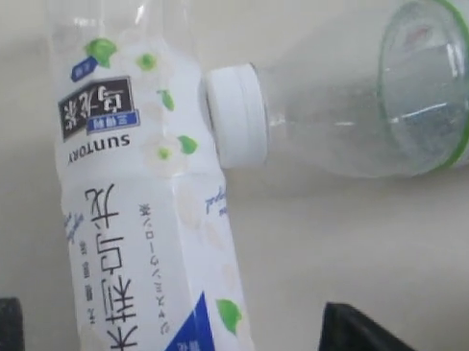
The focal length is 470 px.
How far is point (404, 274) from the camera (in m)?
0.21
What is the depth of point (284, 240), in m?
0.21
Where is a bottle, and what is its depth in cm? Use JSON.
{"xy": [166, 342], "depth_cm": 14.7}
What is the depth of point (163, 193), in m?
0.16
